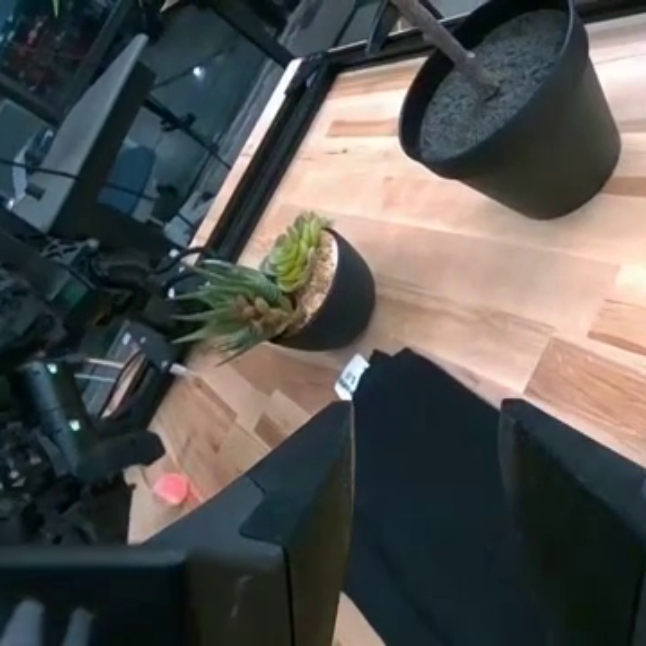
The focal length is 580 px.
### Moving the black cloth located at column 436, row 591 away from the photo's centre by pulling: which side is the puller on, right or left?
Right.

### If the picture stays fixed, which way must the frame move to put the black cloth located at column 436, row 591 in the centre, left or right?
Right.

